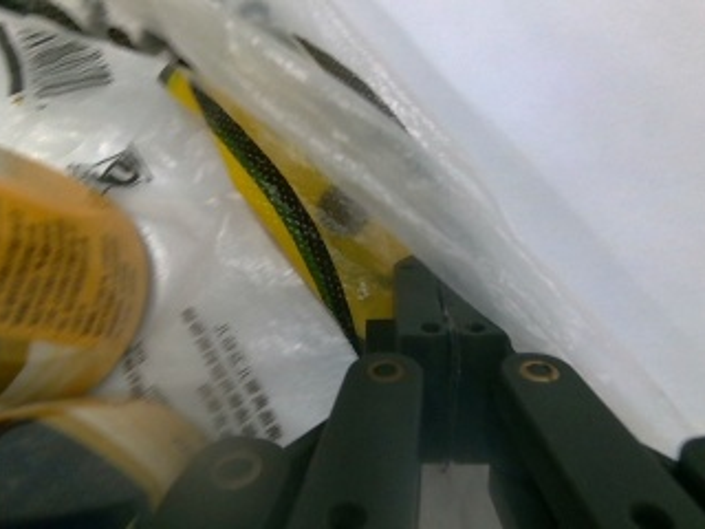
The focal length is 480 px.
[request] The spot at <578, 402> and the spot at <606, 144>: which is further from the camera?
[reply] the spot at <606, 144>
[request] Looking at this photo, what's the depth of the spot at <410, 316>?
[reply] 8.1 centimeters
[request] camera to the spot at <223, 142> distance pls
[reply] 10.5 centimeters
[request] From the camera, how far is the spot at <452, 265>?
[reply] 9.2 centimeters
